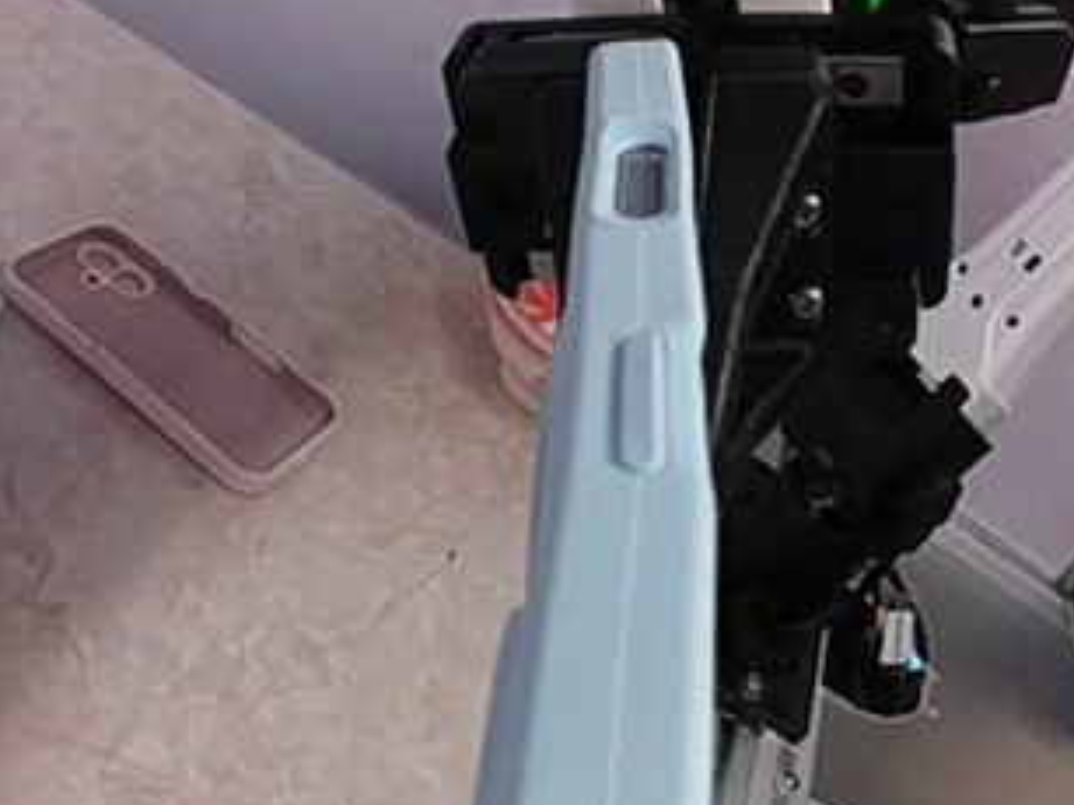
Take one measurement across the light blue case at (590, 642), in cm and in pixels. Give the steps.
Actual size ≈ 1.2 cm
Opposite edges: (505, 638), (711, 650)
Size in the image = √((711 − 505)² + (650 − 638)²) = 206 px
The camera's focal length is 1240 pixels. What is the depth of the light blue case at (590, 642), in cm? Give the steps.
Depth = focal length × actual size / size in the image = 1240 × 1.2 / 206 = 7.2 cm
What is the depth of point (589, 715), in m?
0.068
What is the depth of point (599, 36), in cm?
23.2
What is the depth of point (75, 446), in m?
0.445
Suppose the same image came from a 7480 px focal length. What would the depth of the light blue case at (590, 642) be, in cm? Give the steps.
Depth = focal length × actual size / size in the image = 7480 × 1.2 / 206 = 43.6 cm
